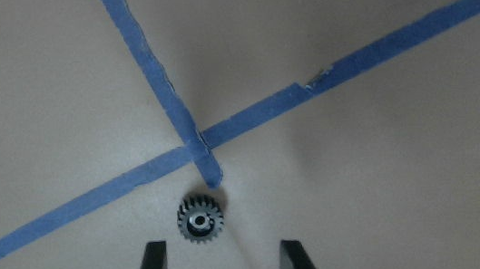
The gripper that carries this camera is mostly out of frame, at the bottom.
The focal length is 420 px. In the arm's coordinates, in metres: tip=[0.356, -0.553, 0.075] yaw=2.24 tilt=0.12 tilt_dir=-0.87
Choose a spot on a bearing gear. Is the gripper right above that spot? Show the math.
Bearing gear: pixel (200, 218)
Where the gripper would land: (228, 202)
Gap right in the image ≈ -0.015 m
Gap up in the image ≈ -0.008 m
Image right, in the arm's axes = (cos(yaw), sin(yaw)) = (cos(2.24), sin(2.24)) = (-0.620, 0.784)
Image up, in the arm's axes = (-sin(yaw), cos(yaw)) = (-0.784, -0.620)
Move = gap right · image right + gap up · image up = -0.015 · (-0.620, 0.784) + (-0.008) · (-0.784, -0.620) = (0.016, -0.007) m
Goal = tip + move = (0.356, -0.553) + (0.016, -0.007) = (0.372, -0.560) m
Length of the move = √(0.016² + (-0.007)²) = 0.017 m
Lined up (within 0.02 m)? 0.017 < 0.02, so yes
